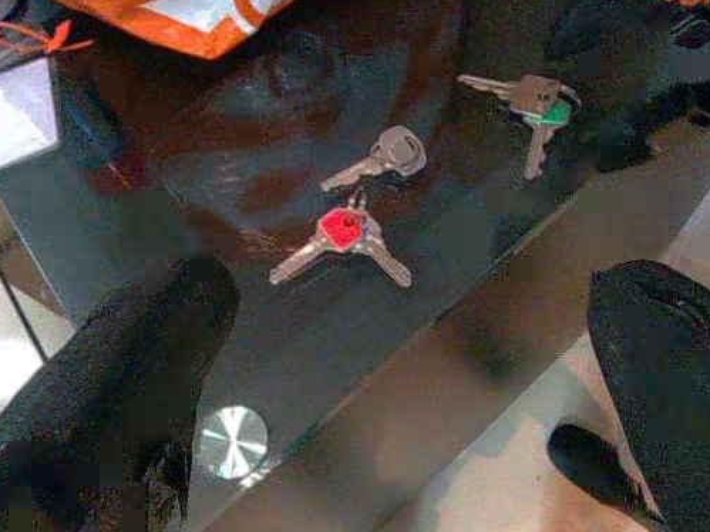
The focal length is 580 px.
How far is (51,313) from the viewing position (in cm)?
28.7

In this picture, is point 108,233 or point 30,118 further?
point 30,118

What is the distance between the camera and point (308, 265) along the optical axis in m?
0.272

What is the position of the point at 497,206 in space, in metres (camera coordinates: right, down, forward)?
(0.067, -0.028, 0.273)

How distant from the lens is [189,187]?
30.4 centimetres

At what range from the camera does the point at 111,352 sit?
0.225 feet

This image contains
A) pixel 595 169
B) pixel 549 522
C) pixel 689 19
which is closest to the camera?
pixel 689 19

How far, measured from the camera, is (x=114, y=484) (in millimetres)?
67

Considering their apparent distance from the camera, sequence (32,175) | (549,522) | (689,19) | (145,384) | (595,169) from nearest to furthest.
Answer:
(145,384) < (689,19) < (595,169) < (32,175) < (549,522)

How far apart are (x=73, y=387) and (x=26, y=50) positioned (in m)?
0.388

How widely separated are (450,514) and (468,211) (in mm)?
577

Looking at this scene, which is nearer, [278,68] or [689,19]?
[689,19]

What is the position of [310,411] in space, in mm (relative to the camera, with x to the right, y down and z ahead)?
(-19, 62, 247)

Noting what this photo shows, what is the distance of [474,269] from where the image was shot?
0.262 meters

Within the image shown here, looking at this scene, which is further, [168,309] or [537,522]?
[537,522]

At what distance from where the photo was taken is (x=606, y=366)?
0.096 metres

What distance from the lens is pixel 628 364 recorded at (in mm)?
89

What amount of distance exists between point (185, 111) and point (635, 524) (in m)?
0.697

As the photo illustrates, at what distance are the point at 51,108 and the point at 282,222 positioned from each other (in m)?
0.174

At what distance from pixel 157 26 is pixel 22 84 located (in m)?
0.109

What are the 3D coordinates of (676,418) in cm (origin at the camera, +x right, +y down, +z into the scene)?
(4.3, 2.1, 7.8)

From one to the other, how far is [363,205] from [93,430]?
8.80 inches

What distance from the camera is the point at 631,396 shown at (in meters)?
0.088
